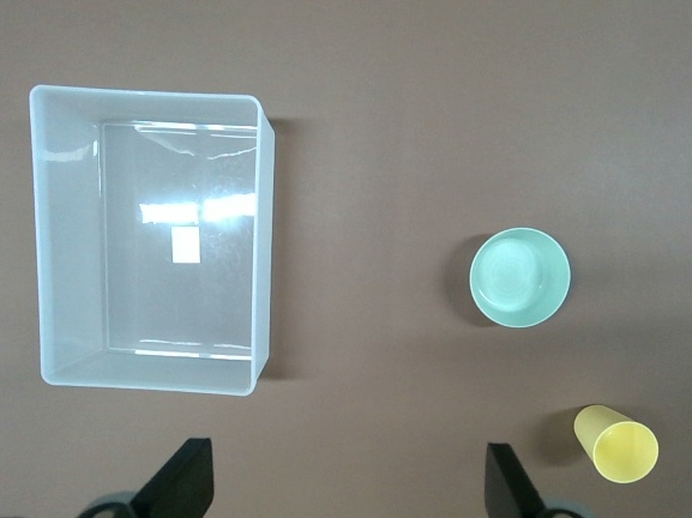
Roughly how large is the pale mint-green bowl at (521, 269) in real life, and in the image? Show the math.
Real size ≈ 11.9 cm
Edge pixels: (470, 277), (570, 277)
Size in pixels = 570 − 470 = 100 px
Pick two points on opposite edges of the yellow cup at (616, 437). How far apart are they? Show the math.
Real size ≈ 7.3 cm
Edge pixels: (599, 472), (627, 417)
Size in pixels = √((627 − 599)² + (472 − 417)²) = 62 px
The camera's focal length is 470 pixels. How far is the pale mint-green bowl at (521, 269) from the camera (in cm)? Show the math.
Distance from the camera = focal length × real size ÷ size in pixels = 470 × 11.9 ÷ 100 = 55.9 cm
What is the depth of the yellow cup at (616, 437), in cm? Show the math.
Distance from the camera = focal length × real size ÷ size in pixels = 470 × 7.3 ÷ 62 = 55.3 cm
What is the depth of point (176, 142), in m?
0.58
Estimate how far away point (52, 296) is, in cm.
51.7
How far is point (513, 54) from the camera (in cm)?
56.4
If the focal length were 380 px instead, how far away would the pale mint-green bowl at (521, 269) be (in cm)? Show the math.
Distance from the camera = focal length × real size ÷ size in pixels = 380 × 11.9 ÷ 100 = 45.2 cm
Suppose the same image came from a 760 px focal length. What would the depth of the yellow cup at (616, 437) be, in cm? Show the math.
Distance from the camera = focal length × real size ÷ size in pixels = 760 × 7.3 ÷ 62 = 89.5 cm
